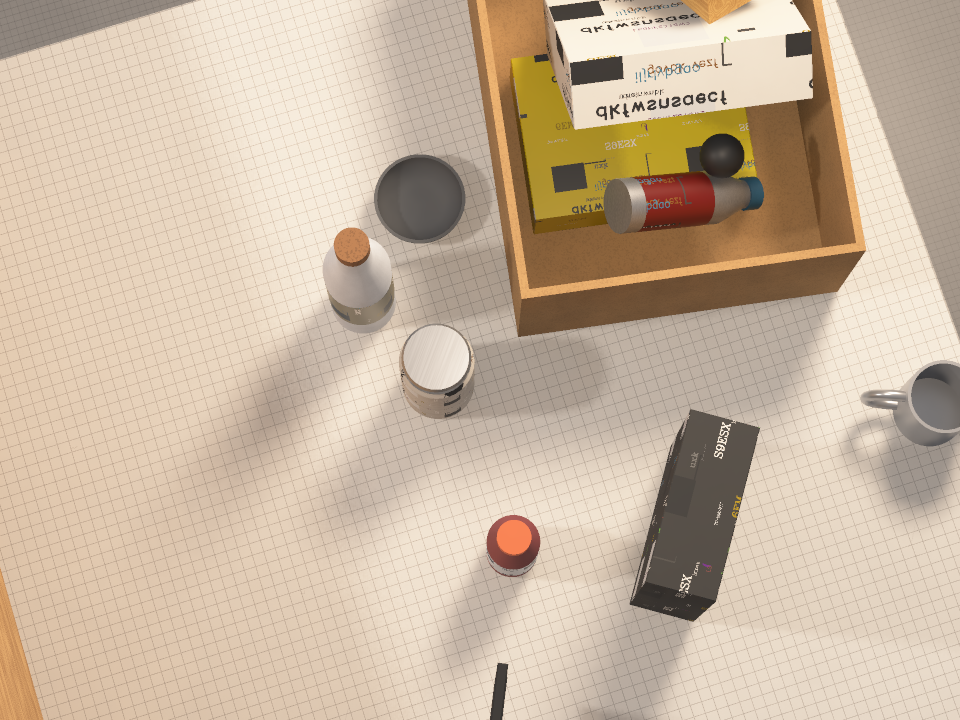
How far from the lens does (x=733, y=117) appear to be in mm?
2245

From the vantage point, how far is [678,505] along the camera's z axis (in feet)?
6.664

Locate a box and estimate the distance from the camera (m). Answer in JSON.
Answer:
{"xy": [695, 516], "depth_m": 2.030}

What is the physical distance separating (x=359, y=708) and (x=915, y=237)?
674mm

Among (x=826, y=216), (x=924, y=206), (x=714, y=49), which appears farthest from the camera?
(x=924, y=206)

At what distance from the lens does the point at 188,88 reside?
2316mm

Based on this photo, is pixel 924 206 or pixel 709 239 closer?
pixel 709 239

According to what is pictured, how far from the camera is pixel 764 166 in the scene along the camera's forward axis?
2.301 meters

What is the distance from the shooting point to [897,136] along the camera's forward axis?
315.7 cm

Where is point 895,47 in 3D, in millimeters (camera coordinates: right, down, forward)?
(538, -404, 3179)

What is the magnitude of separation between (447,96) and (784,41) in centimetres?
36.8

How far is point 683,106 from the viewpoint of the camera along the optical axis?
6.915 ft

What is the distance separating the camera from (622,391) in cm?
226.4

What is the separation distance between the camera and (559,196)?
7.323 ft

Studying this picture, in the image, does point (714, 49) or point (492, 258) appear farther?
point (492, 258)

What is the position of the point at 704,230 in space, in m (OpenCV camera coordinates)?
(0.209, -0.121, 2.289)

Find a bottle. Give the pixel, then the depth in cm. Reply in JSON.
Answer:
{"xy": [512, 545], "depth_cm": 212.2}

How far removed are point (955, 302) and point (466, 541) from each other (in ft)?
3.606

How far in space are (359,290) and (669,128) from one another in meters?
0.339
